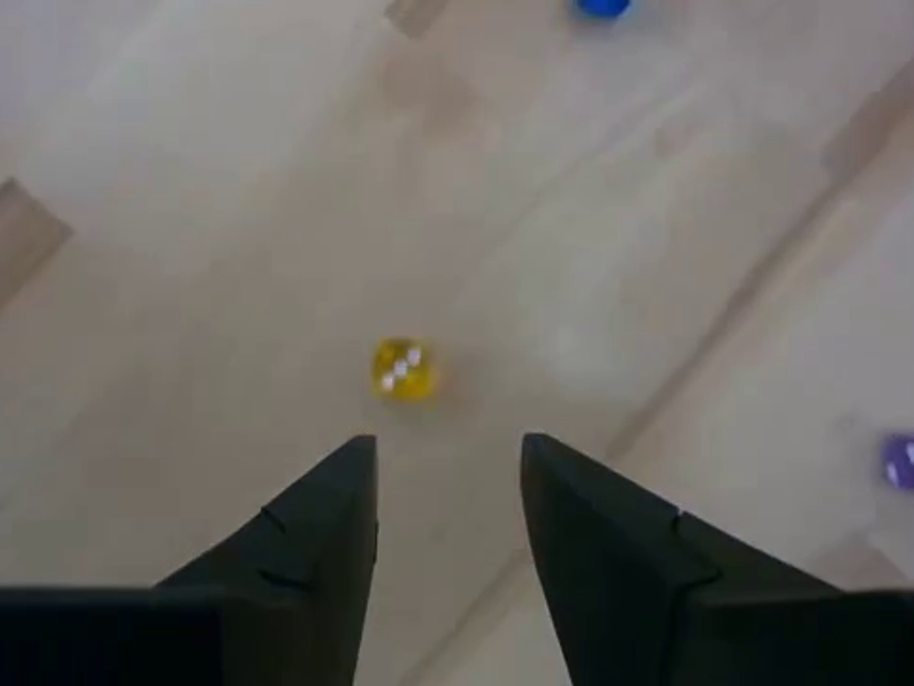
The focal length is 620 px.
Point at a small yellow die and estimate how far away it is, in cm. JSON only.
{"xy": [400, 368], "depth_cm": 15.2}
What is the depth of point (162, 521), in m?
0.157
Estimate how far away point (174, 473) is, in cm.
15.7
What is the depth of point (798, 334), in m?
0.154
